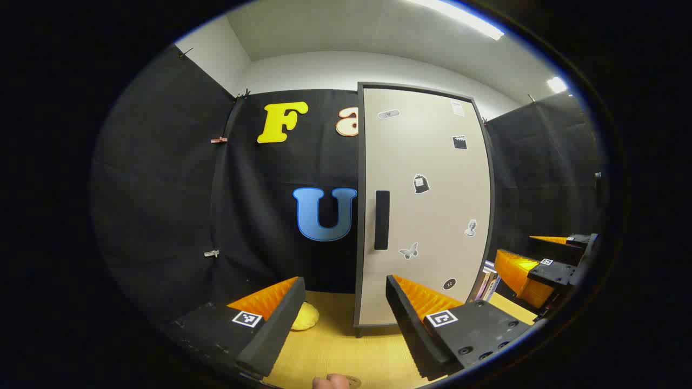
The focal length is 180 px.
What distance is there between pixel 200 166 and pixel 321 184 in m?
0.712

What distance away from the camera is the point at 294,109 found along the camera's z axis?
0.930 m

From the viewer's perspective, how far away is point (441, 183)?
1.261 ft

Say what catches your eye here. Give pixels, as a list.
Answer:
- pale wooden tabletop (346, 351)

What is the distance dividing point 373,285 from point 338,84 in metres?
1.298

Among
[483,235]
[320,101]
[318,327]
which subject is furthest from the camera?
[320,101]

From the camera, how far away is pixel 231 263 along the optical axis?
794mm

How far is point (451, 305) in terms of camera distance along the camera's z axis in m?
0.075

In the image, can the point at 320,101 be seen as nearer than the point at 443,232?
No

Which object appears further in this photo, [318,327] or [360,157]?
[318,327]

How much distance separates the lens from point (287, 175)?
89.0 cm

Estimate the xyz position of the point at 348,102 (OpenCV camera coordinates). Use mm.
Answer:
(30, -678, 950)

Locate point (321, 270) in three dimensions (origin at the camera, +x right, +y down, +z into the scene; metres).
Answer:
(-0.123, 0.453, 0.855)

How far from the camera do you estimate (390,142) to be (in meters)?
0.402

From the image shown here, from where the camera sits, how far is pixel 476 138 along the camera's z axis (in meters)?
0.370

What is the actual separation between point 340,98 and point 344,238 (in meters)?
0.971

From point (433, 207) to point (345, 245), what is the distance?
1.921 ft

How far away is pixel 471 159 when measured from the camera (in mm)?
374
